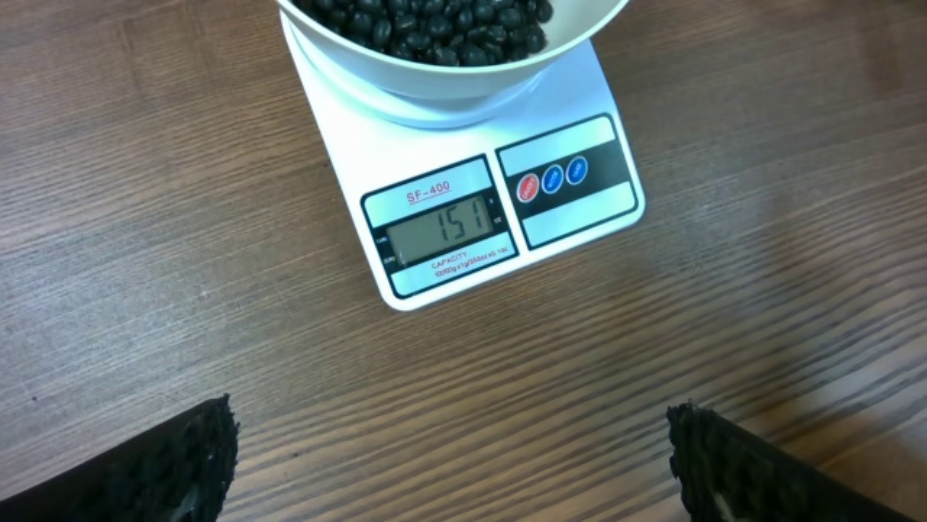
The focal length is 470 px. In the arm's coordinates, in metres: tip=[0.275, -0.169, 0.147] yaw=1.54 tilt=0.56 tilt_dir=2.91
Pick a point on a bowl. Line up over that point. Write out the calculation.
Bowl: at (420, 80)
Where the gripper would land: (426, 352)
Offset right in the image ≈ -0.007 m
Offset up in the image ≈ 0.107 m
Image right, in the arm's axes = (cos(yaw), sin(yaw)) = (cos(1.54), sin(1.54)) = (0.031, 1.000)
Image up, in the arm's axes = (-sin(yaw), cos(yaw)) = (-1.000, 0.031)
Move = offset right × image right + offset up × image up = -0.007 × (0.031, 1.000) + 0.107 × (-1.000, 0.031) = (-0.107, -0.004) m
Goal = tip + move = (0.275, -0.169) + (-0.107, -0.004) = (0.168, -0.173) m
Distance to move = √((-0.107)² + (-0.004)²) = 0.107 m
Lined up to begin with (within 0.02 m)? 0.107 ≥ 0.02, so no
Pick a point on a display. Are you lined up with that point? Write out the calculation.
Display: at (455, 224)
Where the gripper would land: (426, 352)
Offset right in the image ≈ 0.013 m
Offset up in the image ≈ 0.066 m
Image right, in the arm's axes = (cos(yaw), sin(yaw)) = (cos(1.54), sin(1.54)) = (0.031, 1.000)
Image up, in the arm's axes = (-sin(yaw), cos(yaw)) = (-1.000, 0.031)
Move = offset right × image right + offset up × image up = 0.013 × (0.031, 1.000) + 0.066 × (-1.000, 0.031) = (-0.066, 0.015) m
Goal = tip + move = (0.275, -0.169) + (-0.066, 0.015) = (0.209, -0.154) m
Distance to move = √((-0.066)² + 0.015²) = 0.068 m
Lined up (within 0.02 m)? 0.068 ≥ 0.02, so no
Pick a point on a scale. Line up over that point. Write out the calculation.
Scale: at (490, 180)
Where the gripper would land: (426, 352)
Offset right in the image ≈ 0.030 m
Offset up in the image ≈ 0.089 m
Image right, in the arm's axes = (cos(yaw), sin(yaw)) = (cos(1.54), sin(1.54)) = (0.031, 1.000)
Image up, in the arm's axes = (-sin(yaw), cos(yaw)) = (-1.000, 0.031)
Move = offset right × image right + offset up × image up = 0.030 × (0.031, 1.000) + 0.089 × (-1.000, 0.031) = (-0.088, 0.033) m
Goal = tip + move = (0.275, -0.169) + (-0.088, 0.033) = (0.187, -0.136) m
Distance to move = √((-0.088)² + 0.033²) = 0.094 m
Lined up to begin with (within 0.02 m)? 0.094 ≥ 0.02, so no
